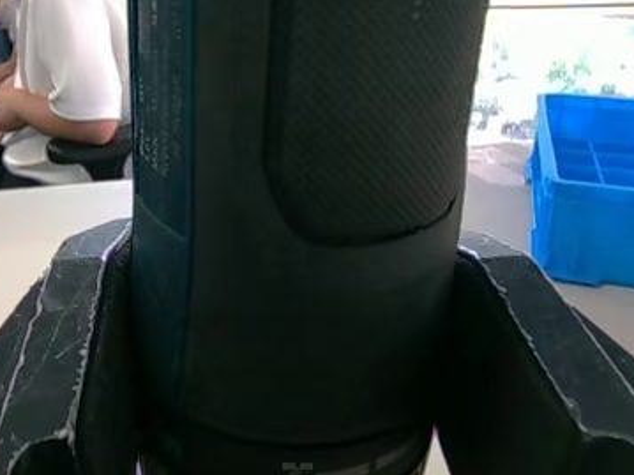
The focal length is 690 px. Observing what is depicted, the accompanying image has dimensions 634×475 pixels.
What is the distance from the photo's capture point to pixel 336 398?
7.2cm

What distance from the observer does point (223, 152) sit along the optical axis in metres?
0.06

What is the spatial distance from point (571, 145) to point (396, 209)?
0.71m

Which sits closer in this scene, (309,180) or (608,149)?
(309,180)

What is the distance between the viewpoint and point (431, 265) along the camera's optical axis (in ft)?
0.23

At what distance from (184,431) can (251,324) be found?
0.056 feet

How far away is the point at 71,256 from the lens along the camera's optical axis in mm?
74

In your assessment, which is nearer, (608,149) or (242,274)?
(242,274)

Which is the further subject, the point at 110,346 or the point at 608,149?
the point at 608,149

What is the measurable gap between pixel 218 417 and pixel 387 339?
0.02 m

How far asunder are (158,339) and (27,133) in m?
1.18

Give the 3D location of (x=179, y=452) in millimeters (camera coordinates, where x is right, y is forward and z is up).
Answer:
(-15, 77, -24)

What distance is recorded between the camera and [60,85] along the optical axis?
102.0cm

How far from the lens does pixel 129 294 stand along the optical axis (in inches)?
2.97

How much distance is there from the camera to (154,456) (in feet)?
0.26

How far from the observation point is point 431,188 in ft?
0.22

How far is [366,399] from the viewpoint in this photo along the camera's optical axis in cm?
7.4

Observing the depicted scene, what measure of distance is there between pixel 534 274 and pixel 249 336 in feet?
0.10

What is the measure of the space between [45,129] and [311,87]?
3.666 ft

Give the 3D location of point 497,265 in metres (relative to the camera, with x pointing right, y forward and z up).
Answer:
(0.019, 0.077, -0.003)

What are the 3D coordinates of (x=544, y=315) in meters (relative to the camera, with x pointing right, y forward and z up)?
(0.022, 0.071, -0.007)
